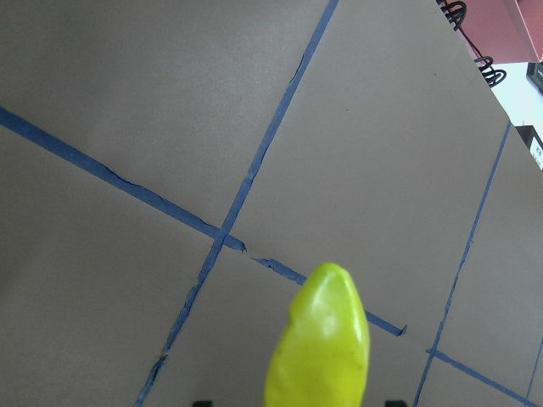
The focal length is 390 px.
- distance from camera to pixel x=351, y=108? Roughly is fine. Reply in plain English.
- The range from the camera to pixel x=351, y=108 is 43 cm.
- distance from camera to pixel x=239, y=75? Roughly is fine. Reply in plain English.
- The range from the camera to pixel x=239, y=75 is 35 cm.
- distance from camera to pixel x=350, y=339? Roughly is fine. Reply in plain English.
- The range from the camera to pixel x=350, y=339 is 14 cm.
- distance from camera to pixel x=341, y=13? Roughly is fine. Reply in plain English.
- The range from the camera to pixel x=341, y=13 is 41 cm.
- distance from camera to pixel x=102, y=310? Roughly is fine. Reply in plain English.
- The range from the camera to pixel x=102, y=310 is 29 cm.
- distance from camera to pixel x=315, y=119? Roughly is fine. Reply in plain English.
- The range from the camera to pixel x=315, y=119 is 40 cm.
